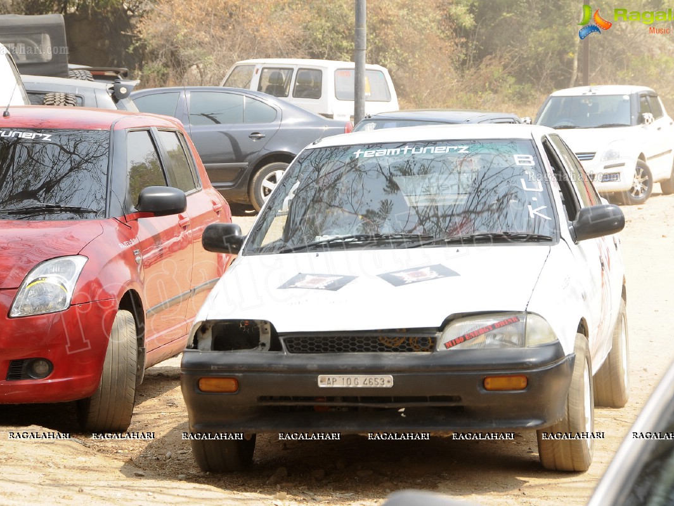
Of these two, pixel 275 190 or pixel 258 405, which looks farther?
pixel 275 190

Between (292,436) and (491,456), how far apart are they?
0.96 m

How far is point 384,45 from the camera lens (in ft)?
226

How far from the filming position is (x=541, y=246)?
30.7 ft

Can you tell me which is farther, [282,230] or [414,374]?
[282,230]

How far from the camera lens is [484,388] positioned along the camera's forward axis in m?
8.03

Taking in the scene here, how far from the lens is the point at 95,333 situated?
32.9 ft

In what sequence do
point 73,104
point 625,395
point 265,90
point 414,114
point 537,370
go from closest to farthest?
point 537,370, point 625,395, point 73,104, point 414,114, point 265,90

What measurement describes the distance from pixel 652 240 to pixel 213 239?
650 inches

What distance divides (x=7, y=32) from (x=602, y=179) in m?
12.2

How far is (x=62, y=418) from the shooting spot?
37.9 ft

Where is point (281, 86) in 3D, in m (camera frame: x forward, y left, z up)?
(37.91, 1.05, 3.14)

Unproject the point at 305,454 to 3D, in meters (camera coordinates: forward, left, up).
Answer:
(9.91, 0.16, -1.00)

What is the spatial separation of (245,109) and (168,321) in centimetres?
1742

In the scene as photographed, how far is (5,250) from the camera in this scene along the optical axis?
9.96 meters

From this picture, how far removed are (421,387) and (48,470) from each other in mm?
1731

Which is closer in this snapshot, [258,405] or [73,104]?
[258,405]

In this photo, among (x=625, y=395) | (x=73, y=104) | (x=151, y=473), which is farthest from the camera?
(x=73, y=104)

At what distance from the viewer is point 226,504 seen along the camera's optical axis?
7893 mm

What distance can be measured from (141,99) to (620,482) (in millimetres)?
26102

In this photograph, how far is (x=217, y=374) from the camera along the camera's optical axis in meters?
8.42

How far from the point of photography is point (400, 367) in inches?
316

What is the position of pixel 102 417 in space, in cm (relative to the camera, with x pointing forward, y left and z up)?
(1051, 123, -86)
